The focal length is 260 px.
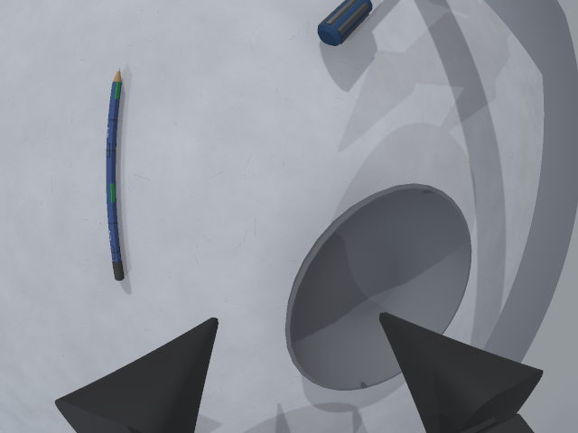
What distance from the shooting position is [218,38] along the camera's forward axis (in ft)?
0.474

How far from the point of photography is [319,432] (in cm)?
25.3

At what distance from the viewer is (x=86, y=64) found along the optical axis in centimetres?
12.0

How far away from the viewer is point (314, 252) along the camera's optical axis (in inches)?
5.47

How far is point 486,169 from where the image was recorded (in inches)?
9.43

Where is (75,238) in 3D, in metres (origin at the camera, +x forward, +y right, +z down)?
(0.142, -0.153, 0.016)

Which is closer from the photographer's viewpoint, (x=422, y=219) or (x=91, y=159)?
(x=91, y=159)

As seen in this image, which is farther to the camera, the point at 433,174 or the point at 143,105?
the point at 433,174

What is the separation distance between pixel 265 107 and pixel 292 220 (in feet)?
0.265

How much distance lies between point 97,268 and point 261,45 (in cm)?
19.9

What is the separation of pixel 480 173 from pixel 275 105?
238 mm

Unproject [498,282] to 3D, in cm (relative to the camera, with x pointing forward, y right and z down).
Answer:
(29.8, 32.2, 10.1)

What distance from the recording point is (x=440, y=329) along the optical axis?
197mm

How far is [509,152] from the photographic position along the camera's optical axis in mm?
252

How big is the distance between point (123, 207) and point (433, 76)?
0.935ft

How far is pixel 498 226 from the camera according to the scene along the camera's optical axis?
26.8 centimetres
